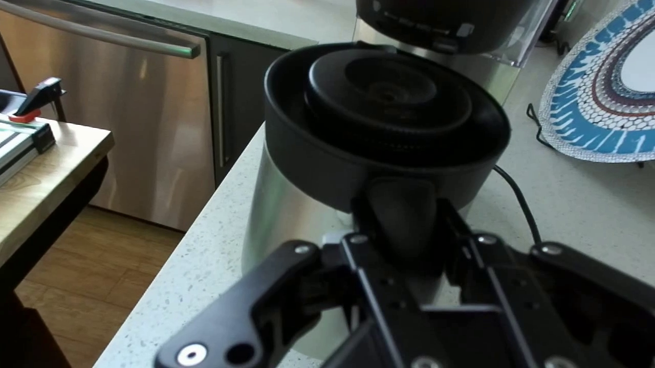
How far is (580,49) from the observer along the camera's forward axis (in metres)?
0.719

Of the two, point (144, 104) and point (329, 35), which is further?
point (144, 104)

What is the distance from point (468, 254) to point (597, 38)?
2.580 feet

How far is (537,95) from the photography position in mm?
781

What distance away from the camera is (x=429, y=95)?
6.78 inches

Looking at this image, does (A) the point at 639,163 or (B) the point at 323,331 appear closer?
(B) the point at 323,331

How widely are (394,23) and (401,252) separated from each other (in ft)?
0.492

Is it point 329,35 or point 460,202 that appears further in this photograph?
point 329,35

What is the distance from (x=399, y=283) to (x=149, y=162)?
4.043 ft

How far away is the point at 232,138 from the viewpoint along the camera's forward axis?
3.414 feet

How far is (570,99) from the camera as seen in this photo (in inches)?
25.93

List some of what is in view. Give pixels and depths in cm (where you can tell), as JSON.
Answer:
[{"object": "black cord", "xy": [522, 202]}, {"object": "pot", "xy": [294, 210], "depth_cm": 17.8}]

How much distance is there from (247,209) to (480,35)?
281 millimetres

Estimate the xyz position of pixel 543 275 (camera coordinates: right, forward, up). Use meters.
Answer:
(0.066, 0.116, -0.028)

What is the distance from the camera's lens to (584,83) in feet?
2.144

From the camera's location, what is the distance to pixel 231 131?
102.3 centimetres

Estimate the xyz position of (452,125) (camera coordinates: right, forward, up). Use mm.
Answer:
(52, 160, 26)

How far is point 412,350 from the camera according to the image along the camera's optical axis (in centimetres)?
7.2
